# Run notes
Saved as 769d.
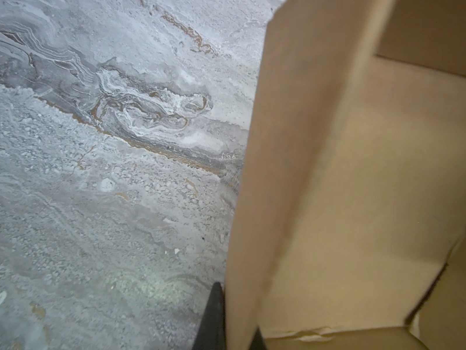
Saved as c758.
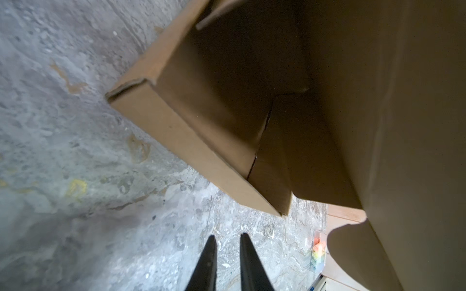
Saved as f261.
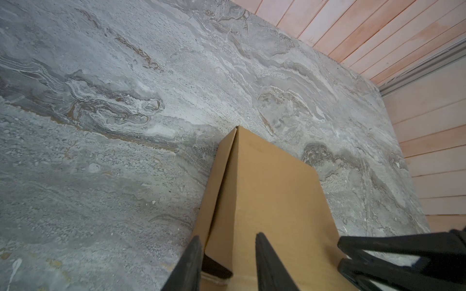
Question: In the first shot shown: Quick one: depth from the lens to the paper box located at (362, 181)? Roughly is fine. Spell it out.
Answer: One hundred thirty-four millimetres

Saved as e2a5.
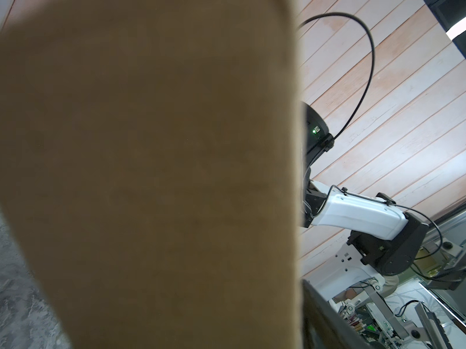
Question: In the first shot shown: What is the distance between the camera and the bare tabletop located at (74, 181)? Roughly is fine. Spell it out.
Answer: One hundred forty-two millimetres

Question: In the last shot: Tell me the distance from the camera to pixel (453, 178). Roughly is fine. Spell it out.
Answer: Six hundred ninety-nine millimetres

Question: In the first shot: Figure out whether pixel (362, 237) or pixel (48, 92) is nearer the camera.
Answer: Pixel (362, 237)

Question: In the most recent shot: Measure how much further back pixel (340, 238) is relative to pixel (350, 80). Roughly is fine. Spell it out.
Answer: One hundred forty-seven millimetres

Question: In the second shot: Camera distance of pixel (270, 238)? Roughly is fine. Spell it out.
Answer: Two hundred forty millimetres

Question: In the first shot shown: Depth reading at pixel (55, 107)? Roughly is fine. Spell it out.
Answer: One hundred fifty-seven millimetres

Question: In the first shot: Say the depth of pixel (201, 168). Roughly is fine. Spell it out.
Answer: One hundred sixty millimetres

